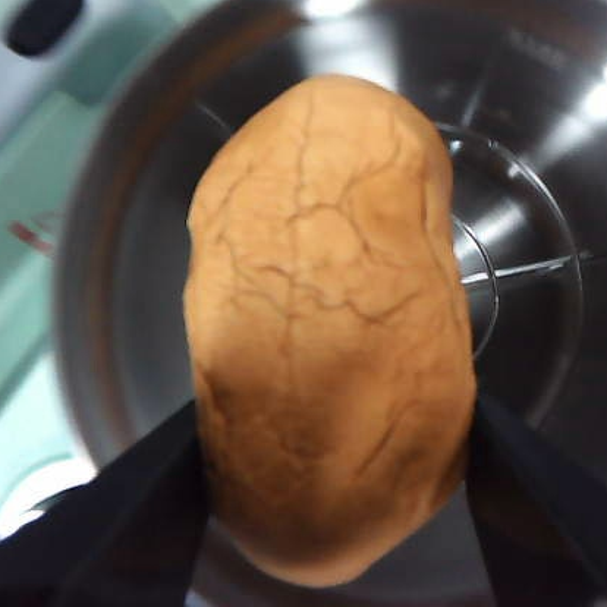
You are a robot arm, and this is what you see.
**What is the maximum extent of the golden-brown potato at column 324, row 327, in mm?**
82 millimetres

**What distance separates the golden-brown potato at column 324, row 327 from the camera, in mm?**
99 millimetres

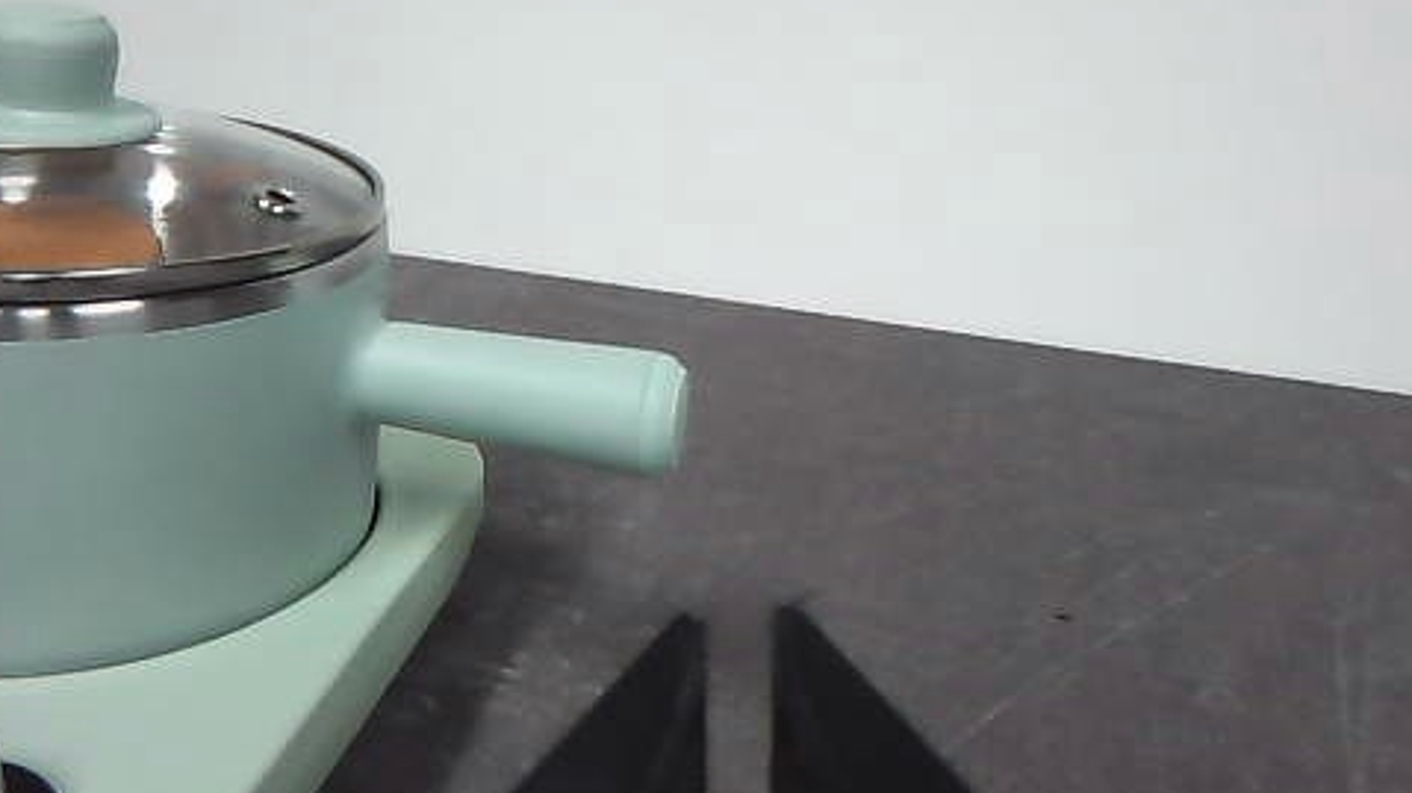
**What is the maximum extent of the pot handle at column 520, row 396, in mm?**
83 millimetres

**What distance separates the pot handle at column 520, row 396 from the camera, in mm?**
324 millimetres

